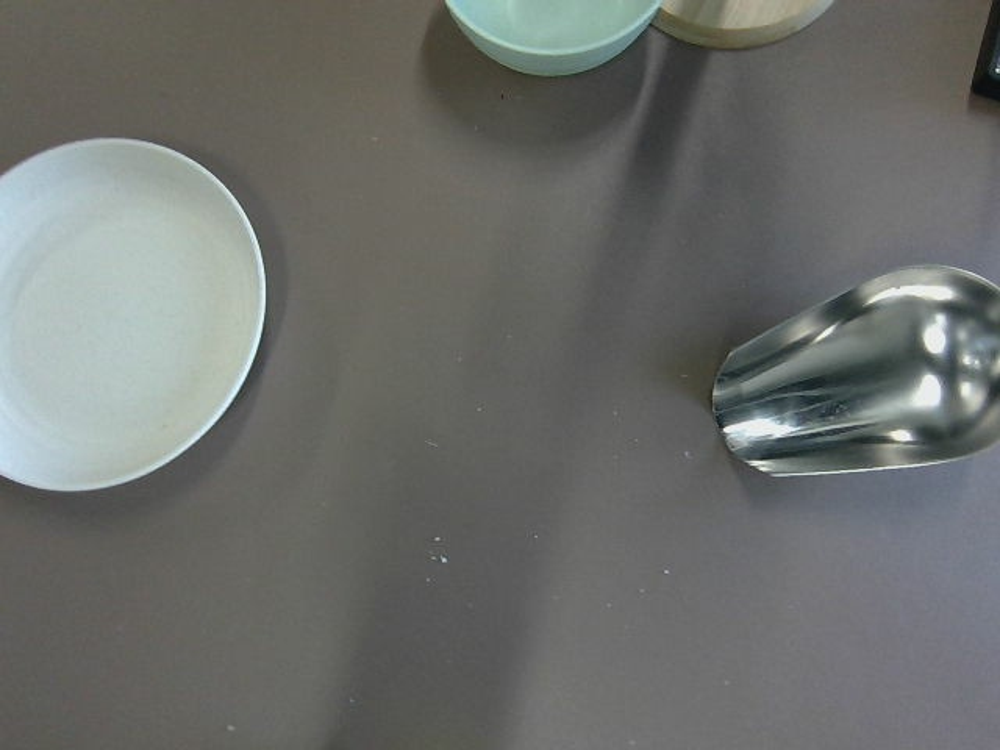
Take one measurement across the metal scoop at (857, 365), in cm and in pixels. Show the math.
Physical size ≈ 9.1 cm
Edge pixels: (850, 289), (867, 468)
Size in pixels = √((867 − 850)² + (468 − 289)²) = 180 px
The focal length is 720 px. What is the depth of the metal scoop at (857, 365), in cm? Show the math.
Distance from the camera = focal length × physical size ÷ size in pixels = 720 × 9.1 ÷ 180 = 36.4 cm
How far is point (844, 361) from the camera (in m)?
0.37
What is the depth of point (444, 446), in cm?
40.1
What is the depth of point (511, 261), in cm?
41.8
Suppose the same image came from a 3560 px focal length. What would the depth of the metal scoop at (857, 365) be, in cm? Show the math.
Distance from the camera = focal length × physical size ÷ size in pixels = 3560 × 9.1 ÷ 180 = 180.0 cm
